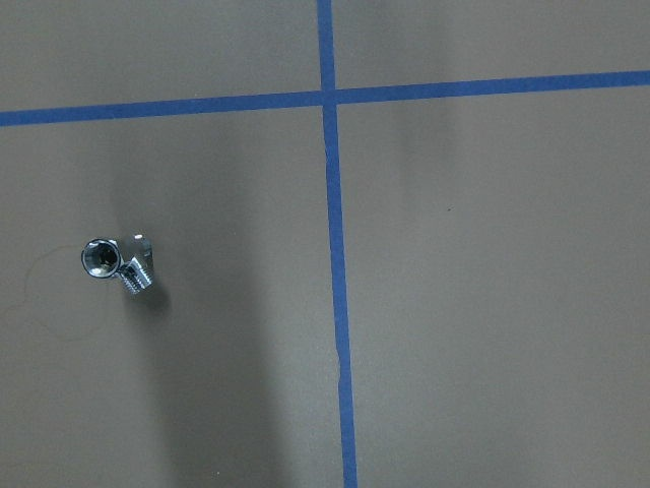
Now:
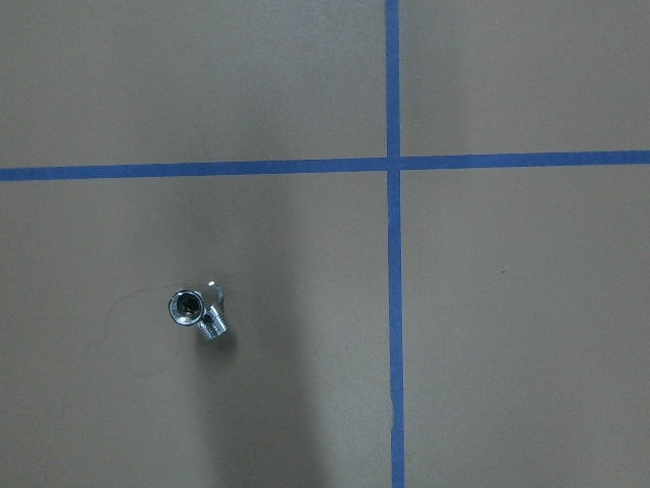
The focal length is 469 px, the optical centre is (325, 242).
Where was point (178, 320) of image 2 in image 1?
[91, 272]
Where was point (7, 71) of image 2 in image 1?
out of view
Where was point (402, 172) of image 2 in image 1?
[338, 106]
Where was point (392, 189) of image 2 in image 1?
[328, 126]
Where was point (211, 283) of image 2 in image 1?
[138, 236]
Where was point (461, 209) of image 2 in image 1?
[403, 145]
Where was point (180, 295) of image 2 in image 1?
[94, 245]
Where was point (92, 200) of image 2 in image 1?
[1, 150]
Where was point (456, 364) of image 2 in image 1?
[403, 310]
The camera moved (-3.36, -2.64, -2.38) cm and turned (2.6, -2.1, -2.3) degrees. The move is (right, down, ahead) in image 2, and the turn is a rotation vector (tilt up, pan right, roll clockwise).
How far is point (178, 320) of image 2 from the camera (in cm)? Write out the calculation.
Match in image 1: (91, 272)
Lens distortion: small
Without the rotation = (91, 272) rotated by (-2.6, 2.1, 2.3) degrees = (110, 284)
Parallax in x = 110 − 178 = -68 px
Pixels from centre = 110 − 325 = -215 px
Depth = (focal length × move right − pixels from centre × move ahead) ÷ parallax = (469 × (-3.36) − (-215) × (-2.38)) ÷ (-68) = (-1575.84 − 511.7) ÷ (-68) = -2087.54 ÷ (-68) = 30.7 cm
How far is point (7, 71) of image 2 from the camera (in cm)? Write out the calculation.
Match in image 1: out of view, so can't triangulate
Estimated depth ≈ 36.9 cm
